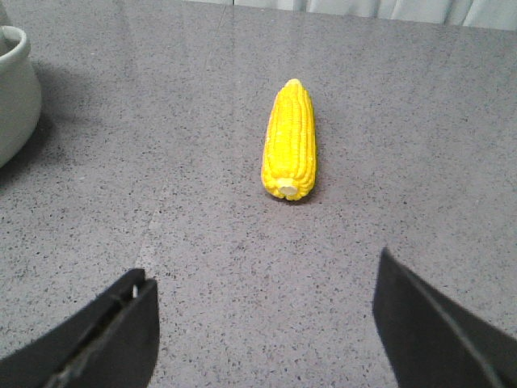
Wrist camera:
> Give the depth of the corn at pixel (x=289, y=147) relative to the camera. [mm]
The depth is 371 millimetres.
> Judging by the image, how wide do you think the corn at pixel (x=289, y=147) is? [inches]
It's about 1.9 inches across.
